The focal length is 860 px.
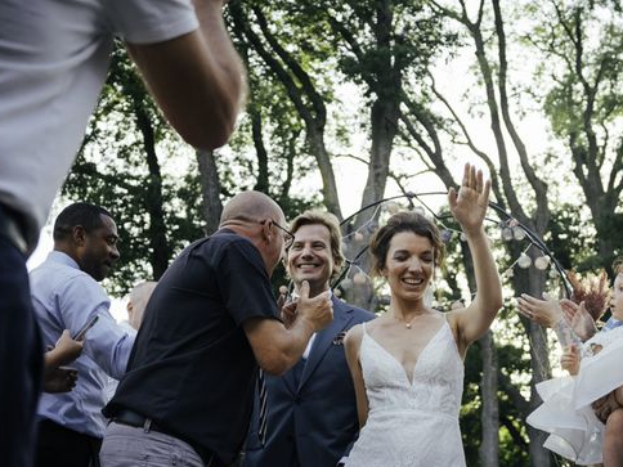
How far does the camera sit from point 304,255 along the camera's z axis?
17.3 ft

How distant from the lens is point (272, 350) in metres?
3.09

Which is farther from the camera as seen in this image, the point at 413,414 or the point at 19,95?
the point at 413,414

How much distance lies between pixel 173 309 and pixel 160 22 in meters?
2.16

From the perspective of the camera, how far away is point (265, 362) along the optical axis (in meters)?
3.08

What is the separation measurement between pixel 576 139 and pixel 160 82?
22.2 meters

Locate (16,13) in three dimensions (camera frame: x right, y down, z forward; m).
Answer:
(-0.39, -0.29, 1.15)

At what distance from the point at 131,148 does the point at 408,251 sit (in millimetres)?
17033

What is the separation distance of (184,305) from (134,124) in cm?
1842

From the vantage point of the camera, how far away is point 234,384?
10.7 feet

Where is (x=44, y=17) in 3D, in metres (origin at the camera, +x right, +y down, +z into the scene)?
(-0.36, -0.29, 1.17)

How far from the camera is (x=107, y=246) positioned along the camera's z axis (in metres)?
5.22

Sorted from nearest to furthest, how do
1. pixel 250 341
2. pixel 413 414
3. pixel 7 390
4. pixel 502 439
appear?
1. pixel 7 390
2. pixel 250 341
3. pixel 413 414
4. pixel 502 439

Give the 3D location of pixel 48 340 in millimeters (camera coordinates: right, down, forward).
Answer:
(-1403, 570, 4607)

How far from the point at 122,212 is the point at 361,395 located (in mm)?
15291

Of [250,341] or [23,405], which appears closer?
[23,405]

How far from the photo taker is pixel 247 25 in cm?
1808

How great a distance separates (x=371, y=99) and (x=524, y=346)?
1051cm

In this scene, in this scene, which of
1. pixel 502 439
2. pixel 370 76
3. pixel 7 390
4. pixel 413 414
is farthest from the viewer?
pixel 502 439

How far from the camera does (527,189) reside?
23.5 metres

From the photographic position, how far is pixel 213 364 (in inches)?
127

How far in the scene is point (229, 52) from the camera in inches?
56.8
